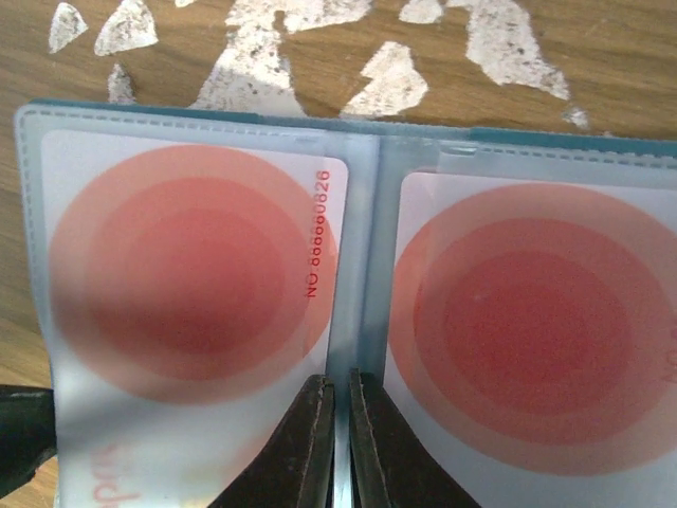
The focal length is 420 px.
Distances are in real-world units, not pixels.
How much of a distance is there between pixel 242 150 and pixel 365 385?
0.182 feet

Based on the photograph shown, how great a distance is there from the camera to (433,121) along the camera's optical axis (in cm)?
8.4

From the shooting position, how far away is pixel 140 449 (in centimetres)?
9.0

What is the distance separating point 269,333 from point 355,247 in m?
0.03

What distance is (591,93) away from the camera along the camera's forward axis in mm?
77

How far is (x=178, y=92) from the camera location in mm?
95

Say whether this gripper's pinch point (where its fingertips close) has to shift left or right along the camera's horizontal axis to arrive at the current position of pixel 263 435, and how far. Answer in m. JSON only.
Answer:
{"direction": "left", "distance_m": 0.018}

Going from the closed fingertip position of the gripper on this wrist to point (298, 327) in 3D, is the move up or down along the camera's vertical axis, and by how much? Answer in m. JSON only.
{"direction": "up", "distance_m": 0.017}

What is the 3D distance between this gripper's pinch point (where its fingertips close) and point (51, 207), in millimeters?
81

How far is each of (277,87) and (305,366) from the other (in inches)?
2.42

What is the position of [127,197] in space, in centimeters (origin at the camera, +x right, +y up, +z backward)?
(-4.7, 1.3, -9.0)

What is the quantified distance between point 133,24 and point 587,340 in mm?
120

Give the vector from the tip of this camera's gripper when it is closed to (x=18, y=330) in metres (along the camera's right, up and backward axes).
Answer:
(-0.095, 0.011, -0.025)

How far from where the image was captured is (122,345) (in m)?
0.10

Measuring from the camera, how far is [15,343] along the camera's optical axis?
0.399ft

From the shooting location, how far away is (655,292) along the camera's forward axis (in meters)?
0.08

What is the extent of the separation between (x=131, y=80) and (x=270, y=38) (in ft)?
0.12

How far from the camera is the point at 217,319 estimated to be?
9.0 centimetres

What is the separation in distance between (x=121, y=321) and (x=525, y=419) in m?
0.09

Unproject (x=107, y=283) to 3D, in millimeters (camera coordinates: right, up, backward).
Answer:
(-53, -6, -94)

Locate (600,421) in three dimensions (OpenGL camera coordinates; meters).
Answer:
(0.052, -0.033, -0.082)

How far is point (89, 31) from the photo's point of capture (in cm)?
9.7
